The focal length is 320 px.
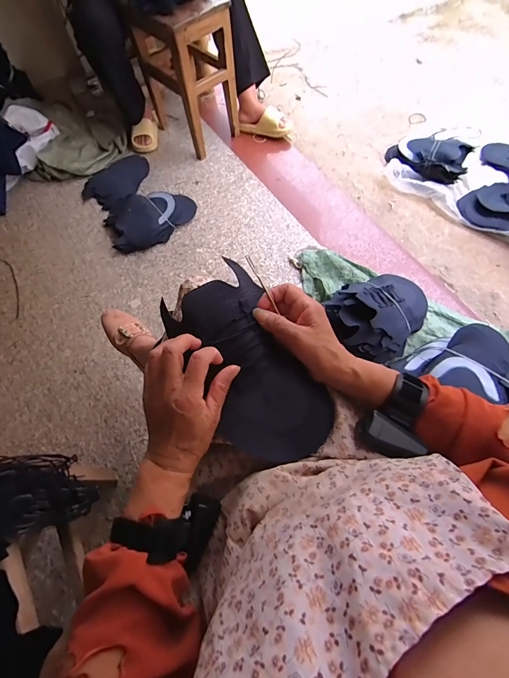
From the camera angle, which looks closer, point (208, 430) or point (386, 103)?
point (208, 430)

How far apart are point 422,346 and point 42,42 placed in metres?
2.327

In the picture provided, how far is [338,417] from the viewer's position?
367 millimetres

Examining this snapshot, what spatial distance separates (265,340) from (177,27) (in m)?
1.131

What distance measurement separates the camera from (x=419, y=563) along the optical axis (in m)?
0.195

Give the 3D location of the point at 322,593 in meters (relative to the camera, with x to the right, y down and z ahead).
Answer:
(0.044, 0.162, 0.206)

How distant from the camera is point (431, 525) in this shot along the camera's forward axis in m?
0.225

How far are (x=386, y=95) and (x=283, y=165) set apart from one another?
2.530ft

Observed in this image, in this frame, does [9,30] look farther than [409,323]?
Yes

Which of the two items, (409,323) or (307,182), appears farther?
(307,182)

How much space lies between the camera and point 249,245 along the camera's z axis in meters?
1.094

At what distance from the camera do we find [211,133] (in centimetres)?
142.5

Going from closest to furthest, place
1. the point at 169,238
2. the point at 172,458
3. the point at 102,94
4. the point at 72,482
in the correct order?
1. the point at 172,458
2. the point at 72,482
3. the point at 169,238
4. the point at 102,94

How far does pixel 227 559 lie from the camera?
0.311 meters

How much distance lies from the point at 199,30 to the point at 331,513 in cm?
134.7

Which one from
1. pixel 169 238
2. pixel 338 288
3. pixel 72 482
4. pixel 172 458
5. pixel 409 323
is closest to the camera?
pixel 172 458

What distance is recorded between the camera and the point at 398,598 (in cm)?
17.9

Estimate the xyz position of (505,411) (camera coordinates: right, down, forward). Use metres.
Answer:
(0.268, 0.078, 0.345)

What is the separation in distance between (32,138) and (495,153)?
1.877m

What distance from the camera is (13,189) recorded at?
4.123 ft

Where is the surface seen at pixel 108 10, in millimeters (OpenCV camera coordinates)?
(-463, -1040, 1022)

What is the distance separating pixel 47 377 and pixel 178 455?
812 millimetres

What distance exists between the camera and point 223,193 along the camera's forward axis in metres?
1.217
